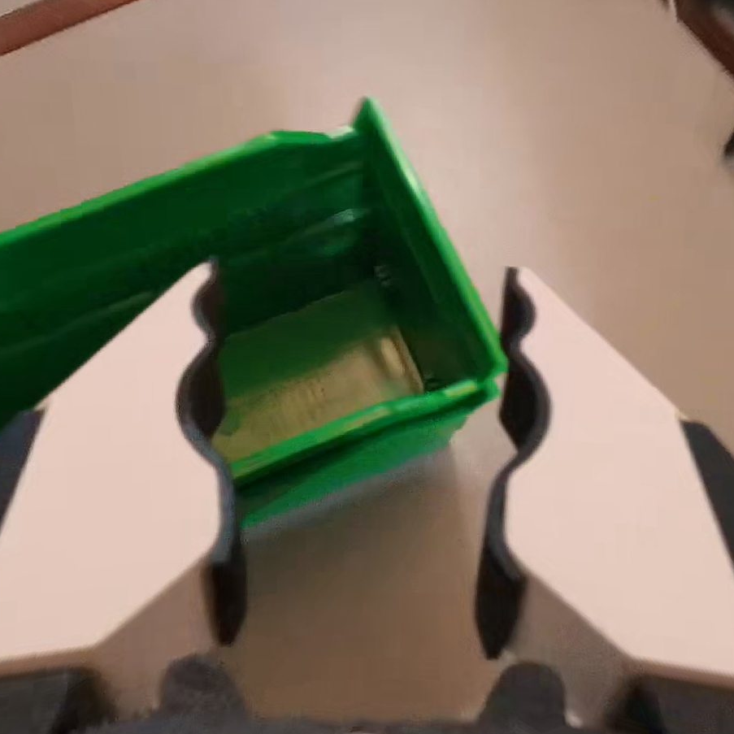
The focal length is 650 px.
(1) Need the closer of pixel [21, 286] and pixel [396, 706] to the camera.
Solution: pixel [21, 286]
(2) If I drew a straight line from pixel [475, 13] to pixel [136, 274], how long would it be? No need to be exact.
Solution: 11 inches
(3) Which one's nearer, pixel [58, 263] or pixel [475, 13]?
Solution: pixel [58, 263]
(4) I need to know which of pixel [685, 485] and pixel [136, 274] is farther from the camera.
Solution: pixel [136, 274]
(5) What's the depth to pixel [187, 639]? No need to be exact.
Solution: 3 inches
(6) Straight-line distance, pixel [187, 639] to pixel [58, 263]? No need to be exact.
Solution: 7 inches
(7) Work out how far pixel [21, 286] is from pixel [685, 485]. No need to be exact.
Solution: 9 inches
